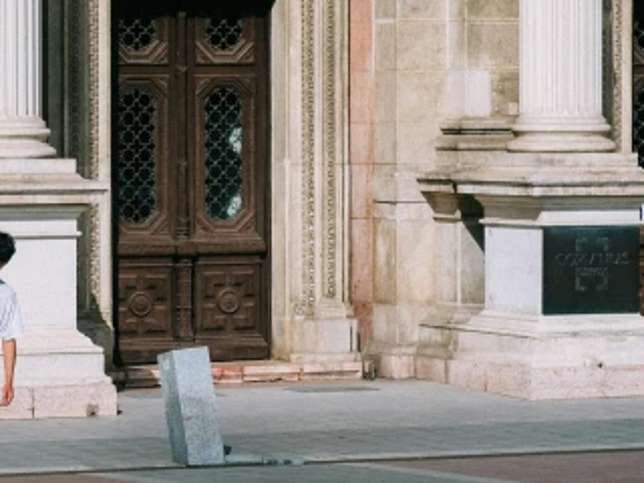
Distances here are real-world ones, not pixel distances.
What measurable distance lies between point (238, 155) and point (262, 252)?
0.89 m

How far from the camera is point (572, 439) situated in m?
22.9

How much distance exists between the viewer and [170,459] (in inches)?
841

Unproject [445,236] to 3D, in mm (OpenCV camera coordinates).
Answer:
(1098, -45, 27452)

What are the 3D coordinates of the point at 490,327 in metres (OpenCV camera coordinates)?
(1.44, 0.73, 26.56)

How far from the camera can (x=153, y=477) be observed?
20414 mm

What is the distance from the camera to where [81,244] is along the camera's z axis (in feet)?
86.4

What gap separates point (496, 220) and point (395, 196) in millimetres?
1310

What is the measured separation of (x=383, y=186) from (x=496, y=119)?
1241 mm

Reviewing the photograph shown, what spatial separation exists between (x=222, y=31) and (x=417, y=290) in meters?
2.90

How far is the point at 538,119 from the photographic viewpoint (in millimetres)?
26590

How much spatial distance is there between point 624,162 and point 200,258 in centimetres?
388

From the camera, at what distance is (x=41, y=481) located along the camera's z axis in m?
20.2

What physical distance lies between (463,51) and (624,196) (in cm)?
225

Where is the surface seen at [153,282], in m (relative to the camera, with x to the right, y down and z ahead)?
(-1.49, 0.37, 27.21)

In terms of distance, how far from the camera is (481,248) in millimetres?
27184

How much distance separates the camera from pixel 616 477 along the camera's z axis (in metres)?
20.6

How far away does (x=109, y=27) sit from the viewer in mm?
26516
